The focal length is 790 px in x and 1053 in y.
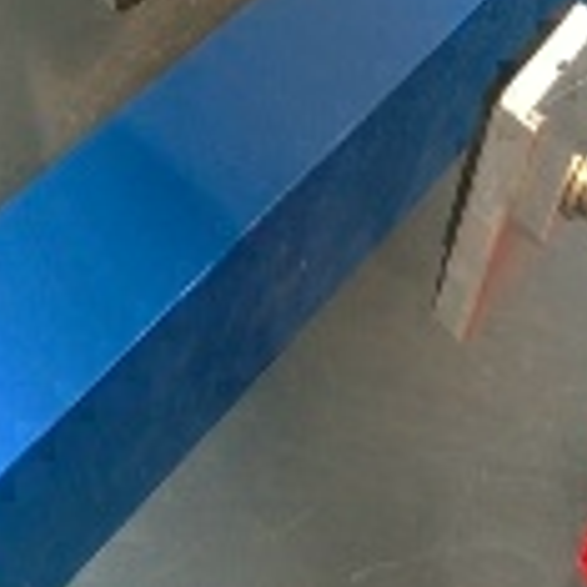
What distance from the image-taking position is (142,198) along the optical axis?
146 mm

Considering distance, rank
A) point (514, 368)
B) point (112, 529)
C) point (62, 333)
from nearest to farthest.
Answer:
point (62, 333)
point (112, 529)
point (514, 368)

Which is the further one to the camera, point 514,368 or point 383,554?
point 514,368

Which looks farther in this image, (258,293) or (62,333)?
(258,293)

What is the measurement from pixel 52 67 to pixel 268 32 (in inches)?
1.94

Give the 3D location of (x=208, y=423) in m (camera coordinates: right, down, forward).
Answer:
(-0.018, 0.020, 0.163)

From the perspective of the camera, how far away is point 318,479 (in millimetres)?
160

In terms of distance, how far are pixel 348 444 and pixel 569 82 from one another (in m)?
0.076

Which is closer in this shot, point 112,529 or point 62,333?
point 62,333

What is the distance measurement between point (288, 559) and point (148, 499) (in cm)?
3.0

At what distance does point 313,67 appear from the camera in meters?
0.164

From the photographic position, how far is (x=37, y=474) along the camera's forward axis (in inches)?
4.94

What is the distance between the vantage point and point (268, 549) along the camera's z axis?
153mm

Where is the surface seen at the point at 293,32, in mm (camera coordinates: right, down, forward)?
(0, -42, 169)

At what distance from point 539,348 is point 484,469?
2.7 centimetres

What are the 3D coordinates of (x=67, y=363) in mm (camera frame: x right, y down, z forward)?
(-38, 9, 129)

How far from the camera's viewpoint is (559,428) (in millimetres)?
166

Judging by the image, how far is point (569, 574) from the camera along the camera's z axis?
15.2cm

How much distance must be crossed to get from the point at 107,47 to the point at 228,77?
1.44 inches

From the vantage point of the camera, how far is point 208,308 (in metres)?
0.143

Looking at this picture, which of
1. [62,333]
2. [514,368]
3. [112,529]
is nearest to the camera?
[62,333]

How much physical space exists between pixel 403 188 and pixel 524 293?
0.107ft

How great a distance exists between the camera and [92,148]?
15.2cm
